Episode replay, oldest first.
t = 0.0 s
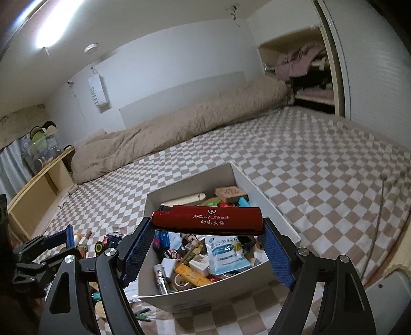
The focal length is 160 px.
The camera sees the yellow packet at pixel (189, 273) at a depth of twenty-four centimetres.
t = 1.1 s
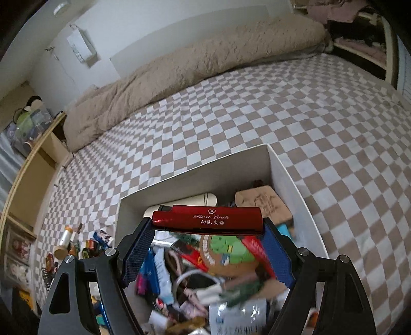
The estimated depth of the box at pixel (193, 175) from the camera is twenty-four centimetres.
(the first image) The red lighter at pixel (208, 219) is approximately two centimetres in width.
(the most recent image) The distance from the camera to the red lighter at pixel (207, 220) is eleven centimetres.
